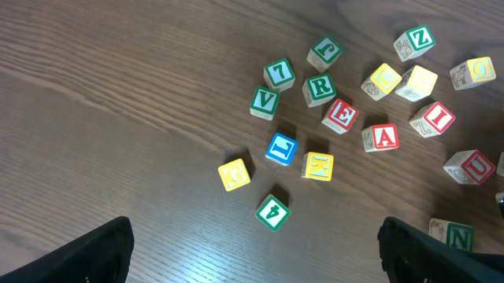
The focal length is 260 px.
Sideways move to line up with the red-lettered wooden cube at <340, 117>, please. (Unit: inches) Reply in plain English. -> The left-right offset of the red-lettered wooden cube at <340, 117> with respect to the end effector is 4 in to the right.
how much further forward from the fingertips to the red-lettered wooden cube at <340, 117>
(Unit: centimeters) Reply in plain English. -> Looking down the gripper's axis, the fingertips are behind the red-lettered wooden cube at <340, 117> by 22 cm.
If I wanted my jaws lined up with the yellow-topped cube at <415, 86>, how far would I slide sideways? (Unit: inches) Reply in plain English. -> Measured sideways from the fingers, the position of the yellow-topped cube at <415, 86> is 8 in to the right.
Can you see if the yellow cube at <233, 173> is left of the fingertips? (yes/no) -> Yes.
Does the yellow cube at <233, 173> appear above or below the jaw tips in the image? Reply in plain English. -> In the image, the yellow cube at <233, 173> is above the jaw tips.
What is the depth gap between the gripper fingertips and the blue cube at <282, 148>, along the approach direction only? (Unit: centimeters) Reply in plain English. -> In the pointing direction, the distance still to close between the jaws and the blue cube at <282, 148> is 19 cm.
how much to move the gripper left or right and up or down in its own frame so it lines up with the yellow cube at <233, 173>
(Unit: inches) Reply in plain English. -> To line the gripper up with the yellow cube at <233, 173> in its own frame, it should move 1 in to the left and 4 in down.
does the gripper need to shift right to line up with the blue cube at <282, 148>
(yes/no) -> Yes.
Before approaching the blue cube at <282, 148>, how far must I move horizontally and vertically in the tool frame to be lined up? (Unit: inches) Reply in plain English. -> The sideways and vertical offset from the gripper's axis to the blue cube at <282, 148> is 1 in to the right and 3 in down.
